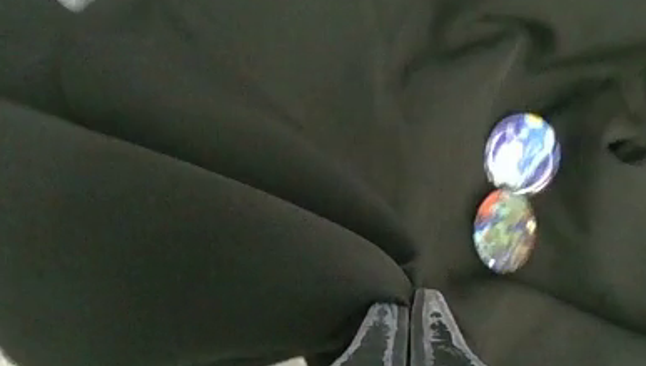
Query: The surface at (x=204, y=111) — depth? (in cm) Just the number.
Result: 28.3
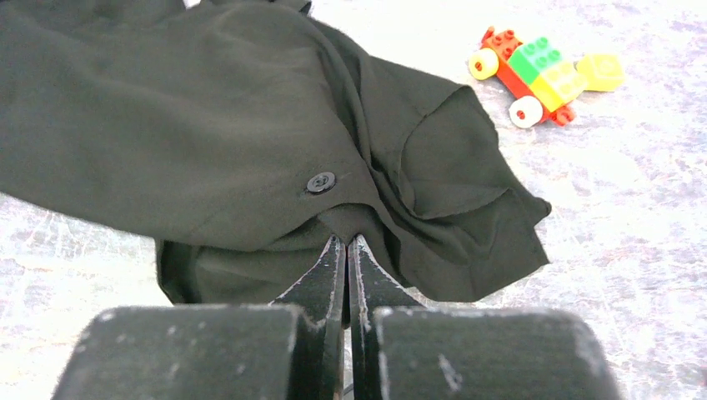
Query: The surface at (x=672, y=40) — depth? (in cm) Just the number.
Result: 40.9
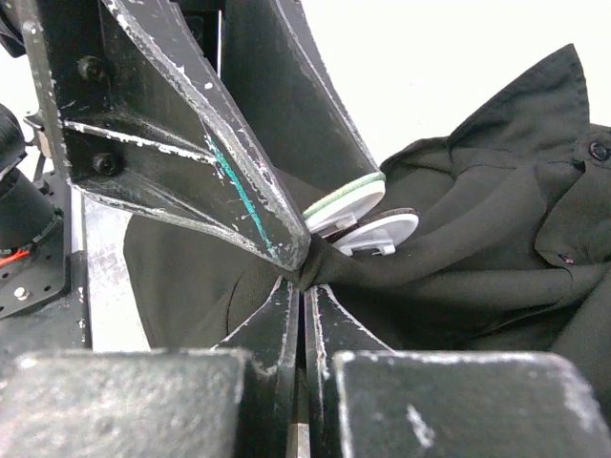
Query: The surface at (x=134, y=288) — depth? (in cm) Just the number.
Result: 34.1
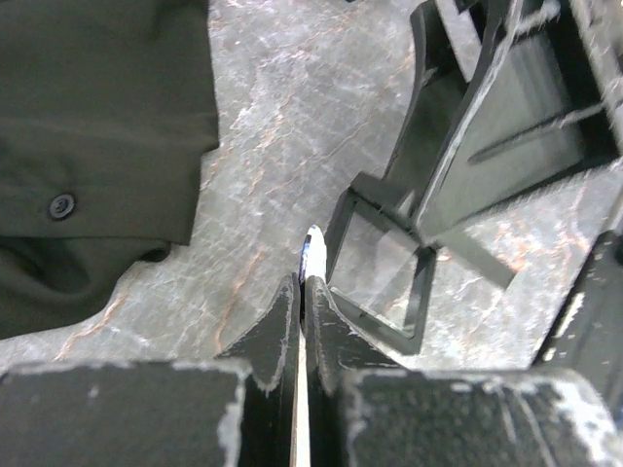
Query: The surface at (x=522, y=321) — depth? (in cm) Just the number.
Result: 28.3
